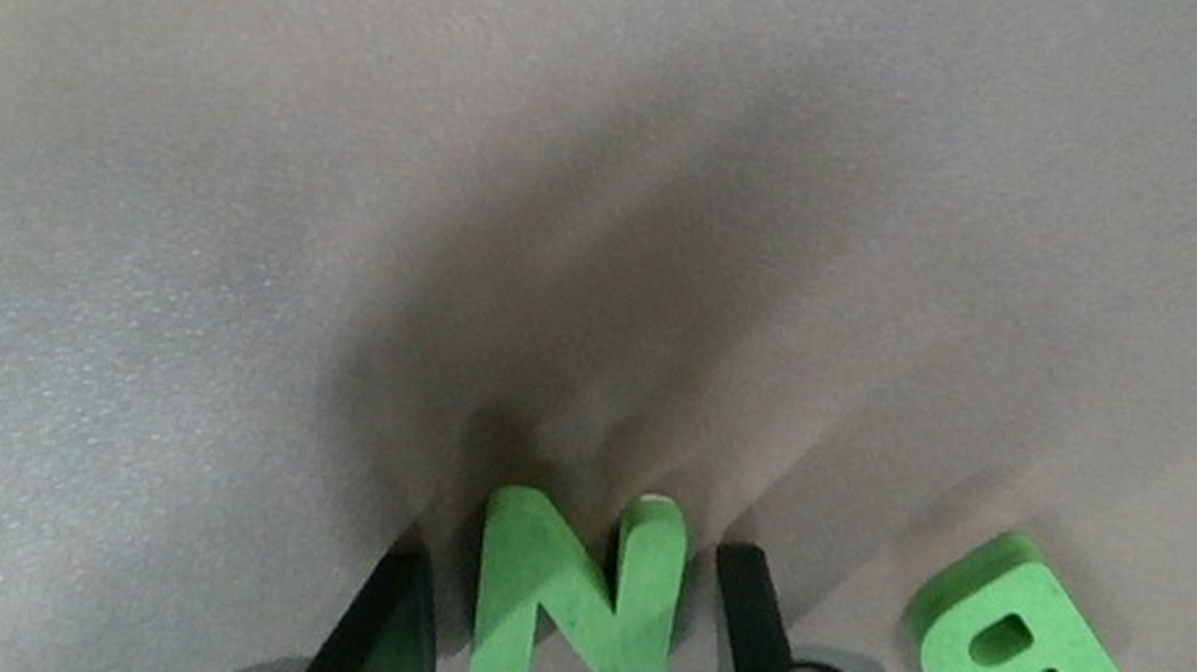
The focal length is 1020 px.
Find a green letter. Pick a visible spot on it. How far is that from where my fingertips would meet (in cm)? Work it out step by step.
Where the fingertips would meet: pixel (571, 597), depth ≈ 16.4 cm
Green letter: pixel (536, 565), depth ≈ 14.9 cm
Forward = object depth - fingertip depth = 14.9 - 16.4 = -1.5 cm
Right of the fingertips ≈ -0.4 cm
Down from the fingertips ≈ -1.0 cm
Total distance = √(forward² + right² + down²) = √((-1.5)² + (-0.4)² + (-1.0)²) = 1.8 cm
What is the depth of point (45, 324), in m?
0.144
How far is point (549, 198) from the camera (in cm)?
14.2
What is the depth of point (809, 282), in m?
0.146
